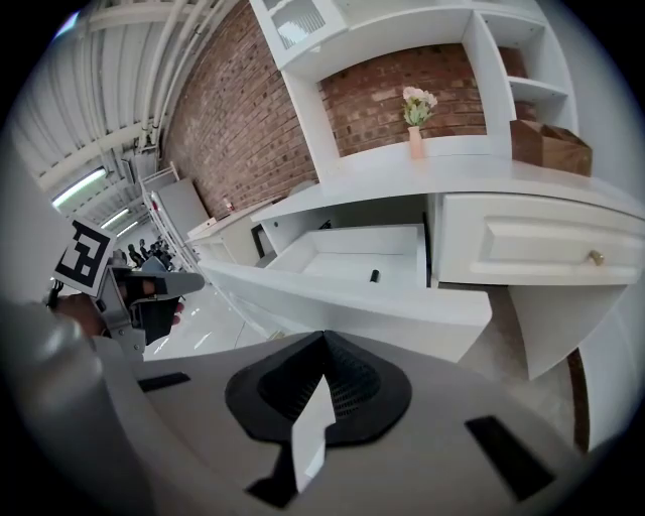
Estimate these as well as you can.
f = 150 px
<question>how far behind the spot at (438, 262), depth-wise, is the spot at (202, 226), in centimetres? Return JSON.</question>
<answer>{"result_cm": 110.8}</answer>
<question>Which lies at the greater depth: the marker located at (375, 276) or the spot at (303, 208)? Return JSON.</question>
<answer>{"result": "marker located at (375, 276)"}</answer>
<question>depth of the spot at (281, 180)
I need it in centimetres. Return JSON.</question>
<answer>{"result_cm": 104.4}</answer>
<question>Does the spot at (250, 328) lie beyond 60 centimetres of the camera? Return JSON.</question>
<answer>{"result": true}</answer>
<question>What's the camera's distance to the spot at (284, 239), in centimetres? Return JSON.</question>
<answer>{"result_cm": 44.0}</answer>
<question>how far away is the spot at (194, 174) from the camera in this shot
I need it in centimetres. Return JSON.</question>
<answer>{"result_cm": 156.7}</answer>
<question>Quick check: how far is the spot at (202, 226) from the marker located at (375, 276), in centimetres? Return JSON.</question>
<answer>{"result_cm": 173.2}</answer>
